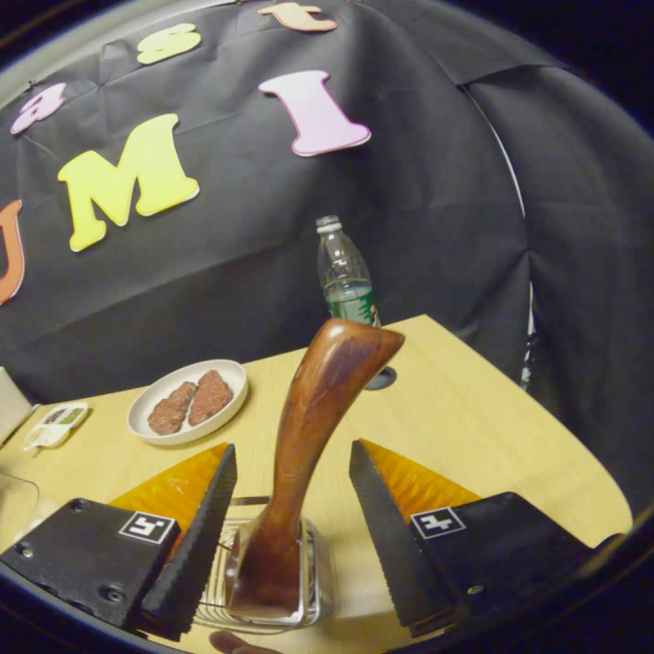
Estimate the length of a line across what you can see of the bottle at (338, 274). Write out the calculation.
True span ≈ 6.3 cm
Opposite edges: (319, 280), (366, 267)
Span in the image = √((366 - 319)² + (280 - 267)²) = 49 px
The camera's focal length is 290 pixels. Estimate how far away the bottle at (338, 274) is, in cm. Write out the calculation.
Depth = focal length · true span / span in the image = 290 · 6.3 / 49 = 37.3 cm
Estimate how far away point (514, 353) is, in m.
0.665
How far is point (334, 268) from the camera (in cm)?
36.2
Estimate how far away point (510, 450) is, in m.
0.190
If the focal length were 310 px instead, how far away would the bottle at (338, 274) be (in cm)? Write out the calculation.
Depth = focal length · true span / span in the image = 310 · 6.3 / 49 = 39.9 cm
